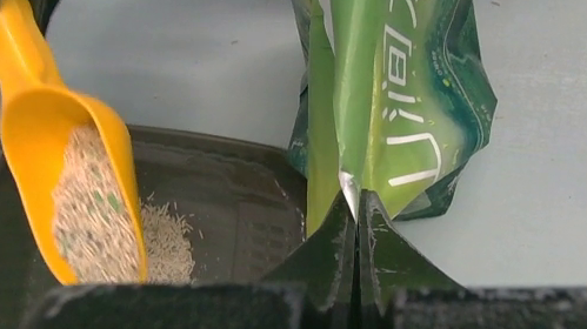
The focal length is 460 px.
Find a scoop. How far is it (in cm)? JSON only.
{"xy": [42, 111], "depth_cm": 23.8}
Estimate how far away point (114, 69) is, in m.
0.501
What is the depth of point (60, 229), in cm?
23.5
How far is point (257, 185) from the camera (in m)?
0.347
